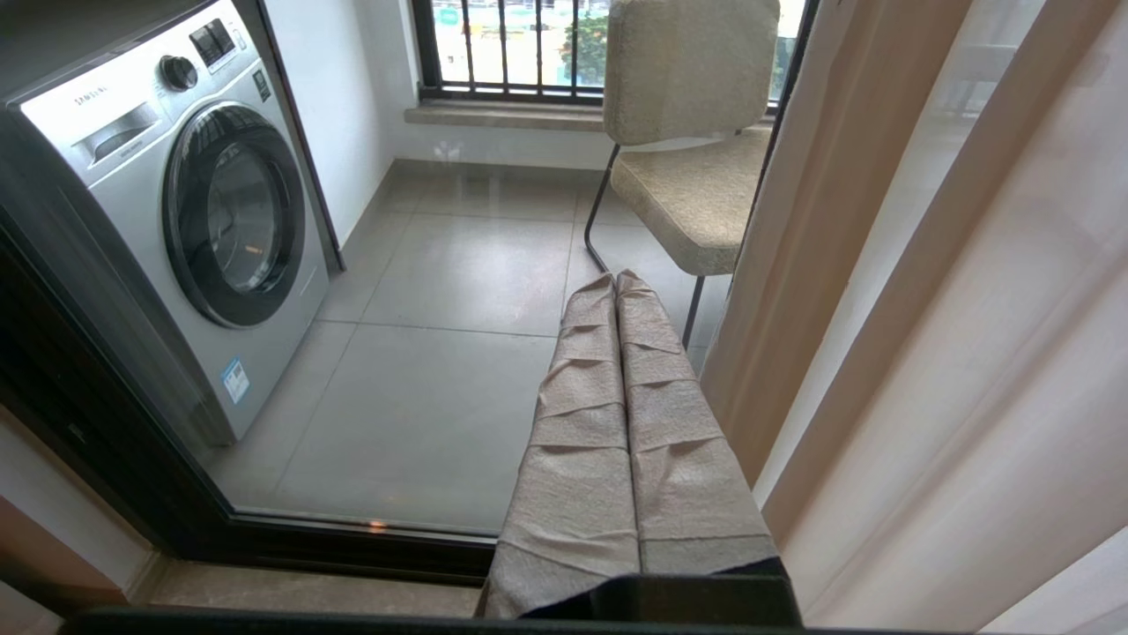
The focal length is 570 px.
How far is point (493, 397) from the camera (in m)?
1.474
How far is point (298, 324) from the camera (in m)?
1.510
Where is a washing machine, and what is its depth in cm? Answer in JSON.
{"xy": [162, 124], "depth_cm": 99.0}
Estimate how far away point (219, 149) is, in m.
1.115
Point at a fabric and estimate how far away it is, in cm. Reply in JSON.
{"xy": [691, 47], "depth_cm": 151.5}
